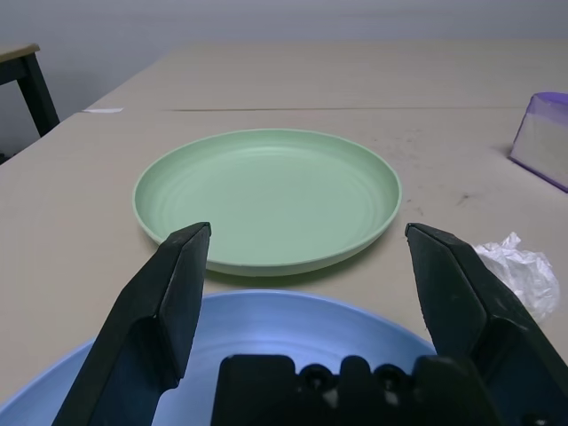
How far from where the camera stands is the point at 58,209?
0.268m

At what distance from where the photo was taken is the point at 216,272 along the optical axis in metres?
0.211

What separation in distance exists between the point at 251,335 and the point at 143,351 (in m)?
0.088

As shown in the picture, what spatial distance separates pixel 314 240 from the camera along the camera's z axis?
0.225 metres

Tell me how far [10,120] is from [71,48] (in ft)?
1.935

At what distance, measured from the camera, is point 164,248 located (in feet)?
0.326

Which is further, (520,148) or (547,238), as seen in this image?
(520,148)

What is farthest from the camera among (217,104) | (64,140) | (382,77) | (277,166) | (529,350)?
(382,77)

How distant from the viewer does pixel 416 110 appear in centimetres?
45.4

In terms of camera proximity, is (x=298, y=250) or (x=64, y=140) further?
(x=64, y=140)

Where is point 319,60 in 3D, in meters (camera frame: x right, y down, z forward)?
(0.071, -0.324, 0.731)

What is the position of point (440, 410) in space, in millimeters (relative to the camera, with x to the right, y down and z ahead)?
(25, 32, 56)

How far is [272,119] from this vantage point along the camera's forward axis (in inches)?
17.15

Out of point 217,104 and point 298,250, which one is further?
point 217,104

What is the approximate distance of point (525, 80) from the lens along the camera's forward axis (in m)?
0.568

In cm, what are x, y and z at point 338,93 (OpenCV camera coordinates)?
(7.9, -18.3, 52.6)

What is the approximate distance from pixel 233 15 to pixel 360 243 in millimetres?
1087

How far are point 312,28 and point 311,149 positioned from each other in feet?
2.900

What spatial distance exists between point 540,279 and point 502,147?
24.8cm

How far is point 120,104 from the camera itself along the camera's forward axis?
49.8 centimetres

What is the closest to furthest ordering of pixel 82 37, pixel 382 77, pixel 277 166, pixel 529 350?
1. pixel 529 350
2. pixel 277 166
3. pixel 382 77
4. pixel 82 37

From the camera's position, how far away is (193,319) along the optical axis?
101mm
